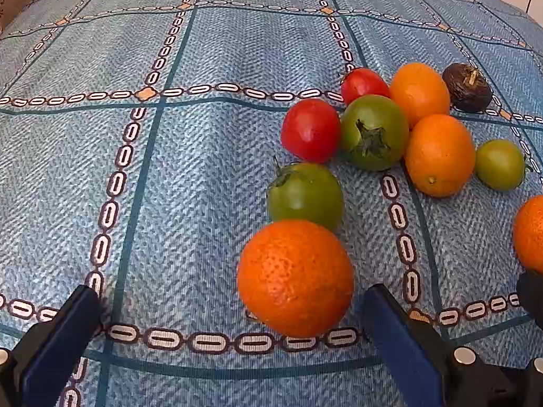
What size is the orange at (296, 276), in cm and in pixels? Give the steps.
Physical size ~ 3.3 cm
Endpoints: (261, 320), (333, 233)
Apparent size = sqrt((333 - 261)**2 + (320 - 233)**2) = 113 px
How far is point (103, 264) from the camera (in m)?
0.120
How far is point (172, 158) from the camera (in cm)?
14.9
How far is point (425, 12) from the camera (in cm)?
25.0
